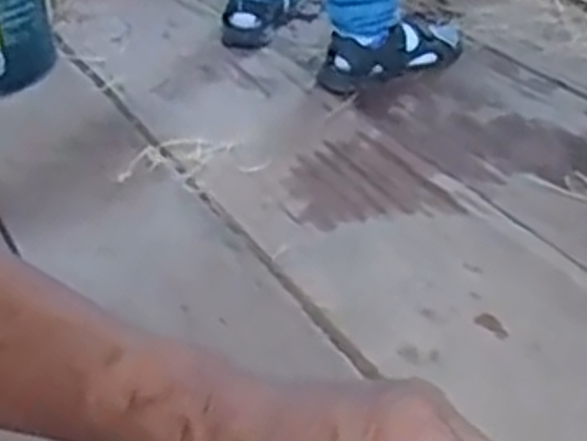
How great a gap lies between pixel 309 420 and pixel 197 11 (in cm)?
178.0

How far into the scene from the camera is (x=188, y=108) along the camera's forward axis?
166.8cm

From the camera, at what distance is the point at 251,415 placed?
1.097ft

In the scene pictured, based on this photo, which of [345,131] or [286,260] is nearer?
[286,260]

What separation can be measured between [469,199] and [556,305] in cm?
25.2

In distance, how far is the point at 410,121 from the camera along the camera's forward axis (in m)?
1.56

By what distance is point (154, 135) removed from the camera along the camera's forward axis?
1630 mm

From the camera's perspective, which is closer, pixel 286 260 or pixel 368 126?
pixel 286 260

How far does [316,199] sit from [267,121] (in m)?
0.27

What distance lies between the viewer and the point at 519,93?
159.0cm

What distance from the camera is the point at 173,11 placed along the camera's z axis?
80.34 inches

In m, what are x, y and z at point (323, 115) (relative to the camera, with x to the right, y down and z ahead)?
(0.049, -0.172, 1.607)

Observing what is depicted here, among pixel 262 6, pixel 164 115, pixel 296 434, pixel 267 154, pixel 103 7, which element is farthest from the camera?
pixel 103 7

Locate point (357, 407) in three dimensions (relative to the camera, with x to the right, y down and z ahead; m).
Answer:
(0.022, 0.061, 0.329)

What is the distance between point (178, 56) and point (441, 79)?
0.52 m

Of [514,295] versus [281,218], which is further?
[281,218]

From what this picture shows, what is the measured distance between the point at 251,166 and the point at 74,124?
425 mm

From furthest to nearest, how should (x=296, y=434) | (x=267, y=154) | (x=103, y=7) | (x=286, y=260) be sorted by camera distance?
1. (x=103, y=7)
2. (x=267, y=154)
3. (x=286, y=260)
4. (x=296, y=434)

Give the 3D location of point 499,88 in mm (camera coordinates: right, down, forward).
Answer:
(345, -222, 1615)

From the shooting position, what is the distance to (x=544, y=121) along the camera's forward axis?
1.51 m

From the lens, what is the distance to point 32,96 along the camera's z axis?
1847mm

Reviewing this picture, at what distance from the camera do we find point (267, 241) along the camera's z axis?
1322 millimetres

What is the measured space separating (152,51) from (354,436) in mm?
1657
